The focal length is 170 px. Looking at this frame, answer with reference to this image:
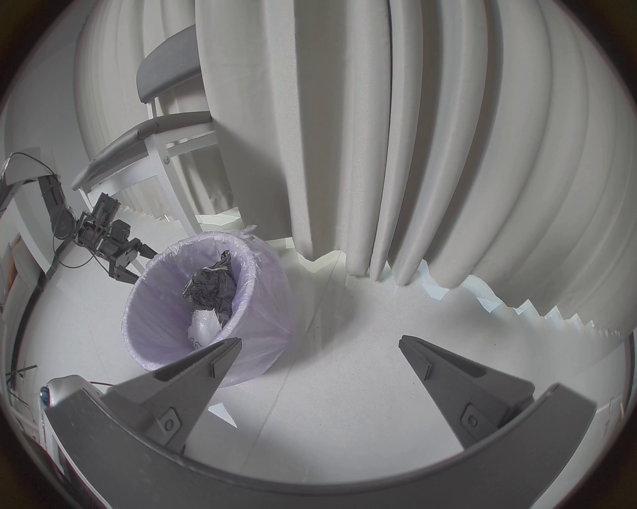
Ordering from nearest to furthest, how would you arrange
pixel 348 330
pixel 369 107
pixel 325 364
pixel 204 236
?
pixel 369 107 → pixel 204 236 → pixel 325 364 → pixel 348 330

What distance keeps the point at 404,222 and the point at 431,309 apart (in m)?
0.250

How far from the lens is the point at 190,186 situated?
64.5 centimetres

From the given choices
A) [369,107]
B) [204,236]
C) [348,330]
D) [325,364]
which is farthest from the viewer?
[348,330]

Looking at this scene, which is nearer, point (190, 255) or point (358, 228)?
point (190, 255)

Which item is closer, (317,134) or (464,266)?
(317,134)

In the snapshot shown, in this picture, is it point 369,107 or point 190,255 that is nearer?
point 369,107

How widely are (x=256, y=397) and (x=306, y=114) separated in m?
0.556

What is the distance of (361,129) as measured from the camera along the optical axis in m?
0.229

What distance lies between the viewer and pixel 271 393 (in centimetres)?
29.2

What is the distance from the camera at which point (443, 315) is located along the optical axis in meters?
0.385

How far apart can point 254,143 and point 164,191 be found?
23.7 centimetres

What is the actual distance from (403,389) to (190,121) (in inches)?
26.59

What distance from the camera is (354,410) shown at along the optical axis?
0.263 m

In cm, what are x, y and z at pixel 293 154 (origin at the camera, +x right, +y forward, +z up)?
(-4.9, 31.3, 20.1)

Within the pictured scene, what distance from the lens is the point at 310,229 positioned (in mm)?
423

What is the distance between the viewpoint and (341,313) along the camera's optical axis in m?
0.419

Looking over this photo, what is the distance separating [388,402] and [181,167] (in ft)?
3.456

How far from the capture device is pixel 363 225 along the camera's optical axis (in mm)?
352

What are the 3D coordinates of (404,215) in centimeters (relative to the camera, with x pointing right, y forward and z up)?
(19.0, 35.3, 8.9)

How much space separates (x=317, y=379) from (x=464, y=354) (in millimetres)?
361

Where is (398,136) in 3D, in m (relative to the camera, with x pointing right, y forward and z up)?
(0.118, 0.209, 0.175)

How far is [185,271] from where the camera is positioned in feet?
0.870
